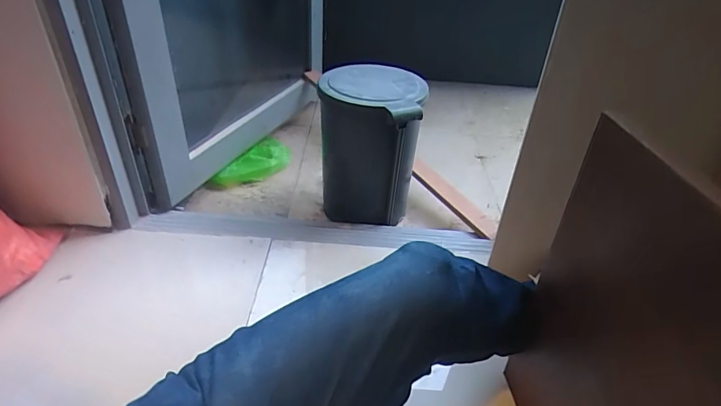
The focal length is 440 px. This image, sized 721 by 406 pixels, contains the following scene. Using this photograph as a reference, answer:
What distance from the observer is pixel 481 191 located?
1518 mm

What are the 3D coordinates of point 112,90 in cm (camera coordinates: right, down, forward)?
(-51.6, -23.5, 91.0)

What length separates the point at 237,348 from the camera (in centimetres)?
39.4

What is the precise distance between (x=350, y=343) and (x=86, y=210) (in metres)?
0.891

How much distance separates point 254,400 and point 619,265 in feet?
1.339

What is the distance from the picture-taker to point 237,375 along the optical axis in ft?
1.221

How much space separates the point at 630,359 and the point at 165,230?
0.949 metres

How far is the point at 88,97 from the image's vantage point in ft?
2.868

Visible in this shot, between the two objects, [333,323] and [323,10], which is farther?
[323,10]

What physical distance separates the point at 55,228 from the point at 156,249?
25.5 cm

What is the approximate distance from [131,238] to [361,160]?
1.843ft

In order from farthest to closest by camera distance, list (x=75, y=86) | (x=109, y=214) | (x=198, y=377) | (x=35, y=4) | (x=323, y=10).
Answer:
(x=323, y=10), (x=109, y=214), (x=75, y=86), (x=35, y=4), (x=198, y=377)

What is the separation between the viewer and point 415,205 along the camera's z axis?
1273 mm

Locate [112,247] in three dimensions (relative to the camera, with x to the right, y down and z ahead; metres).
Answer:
(-0.560, 0.100, 0.991)

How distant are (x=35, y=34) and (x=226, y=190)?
0.573m

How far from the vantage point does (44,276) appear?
0.901 meters

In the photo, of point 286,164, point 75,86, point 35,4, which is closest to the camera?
point 35,4

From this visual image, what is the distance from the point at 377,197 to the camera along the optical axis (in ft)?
3.613

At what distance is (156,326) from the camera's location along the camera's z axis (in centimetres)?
87.2

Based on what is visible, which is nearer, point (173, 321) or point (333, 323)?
point (333, 323)

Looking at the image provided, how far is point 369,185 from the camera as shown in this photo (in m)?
1.080

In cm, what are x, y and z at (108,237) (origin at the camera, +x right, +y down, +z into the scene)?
(-57.9, 7.8, 100.5)
